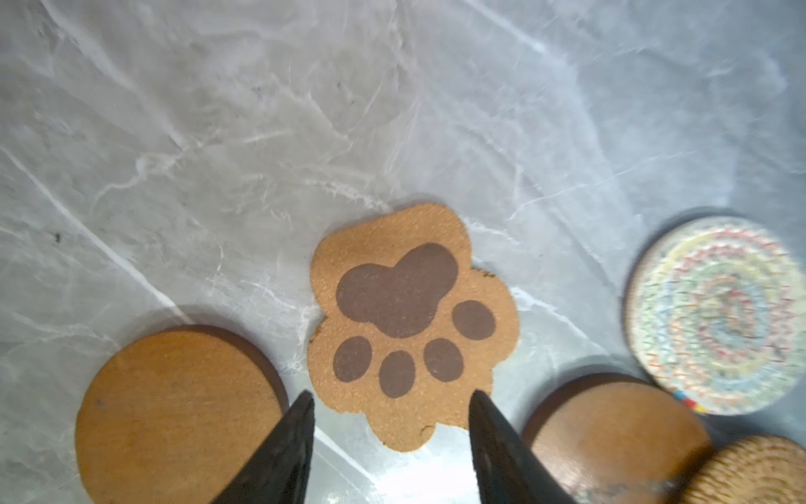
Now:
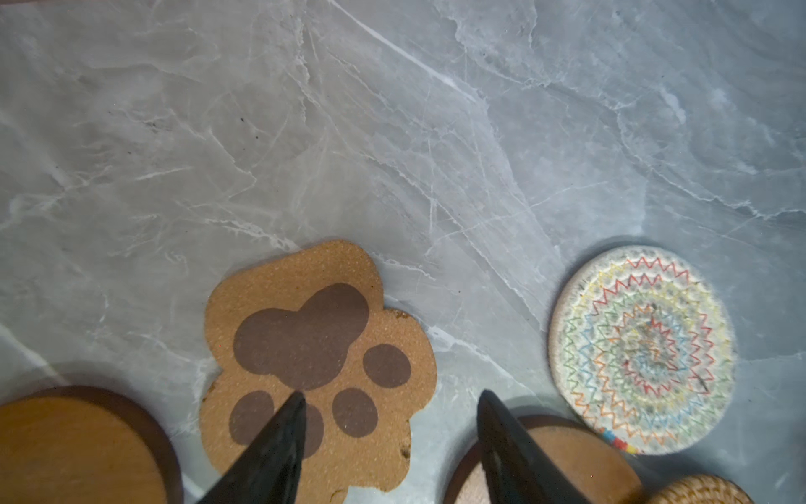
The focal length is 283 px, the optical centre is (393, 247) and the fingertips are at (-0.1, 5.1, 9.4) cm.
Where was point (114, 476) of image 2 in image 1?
[239, 400]
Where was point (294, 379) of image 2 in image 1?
[390, 327]
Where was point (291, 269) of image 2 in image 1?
[388, 229]
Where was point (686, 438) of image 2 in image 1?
[756, 402]
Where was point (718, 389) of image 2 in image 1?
[793, 358]
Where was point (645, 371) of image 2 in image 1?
[721, 337]
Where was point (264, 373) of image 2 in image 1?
[363, 321]
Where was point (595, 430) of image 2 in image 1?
[667, 389]
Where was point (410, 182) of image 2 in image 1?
[497, 149]
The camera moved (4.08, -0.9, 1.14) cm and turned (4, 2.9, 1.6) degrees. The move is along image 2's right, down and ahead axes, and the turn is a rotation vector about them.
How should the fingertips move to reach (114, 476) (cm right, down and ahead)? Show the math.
Same point in image 1: (239, 400)
Lens distortion: small
With the camera's turn undone = (239, 400) rotated by (-4, -2.9, -1.6) degrees = (218, 437)
Disparity in x = 218 - 114 = 104 px
Pixels from centre = 218 - 393 = -175 px
Depth = (focal length * move right - pixels from centre * move ahead) / disparity = (283 * 4.08 - (-175) * 1.14) / 104 = (1154.64 - (-199.5)) / 104 = 1354.14 / 104 = 13.0 cm
Right of the camera ~ -12.8 cm
Down from the camera ~ 9.9 cm
From the fingertips = (right, down, depth) - fingertips = (-12.8, 9.9, 13.0) - (-0.1, 5.1, 9.4) = (-12.7, 4.8, 3.6) cm
Between the fingers? no
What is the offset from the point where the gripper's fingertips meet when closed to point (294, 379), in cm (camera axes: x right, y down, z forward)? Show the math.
Same point in image 1: (390, 327)
Lens distortion: small
With the camera's turn undone = (390, 327) rotated by (-4, -2.9, -1.6) degrees = (378, 349)
Disparity in x = 378 - 294 = 84 px
Pixels from centre = 378 - 393 = -15 px
Depth = (focal length * move right - pixels from centre * move ahead) / disparity = (283 * 4.08 - (-15) * 1.14) / 84 = (1154.64 - (-17.1)) / 84 = 1171.74 / 84 = 13.9 cm
Right of the camera ~ -4.8 cm
Down from the camera ~ 6.1 cm
From the fingertips = (right, down, depth) - fingertips = (-4.8, 6.1, 13.9) - (-0.1, 5.1, 9.4) = (-4.7, 1.0, 4.5) cm
Between the fingers? no
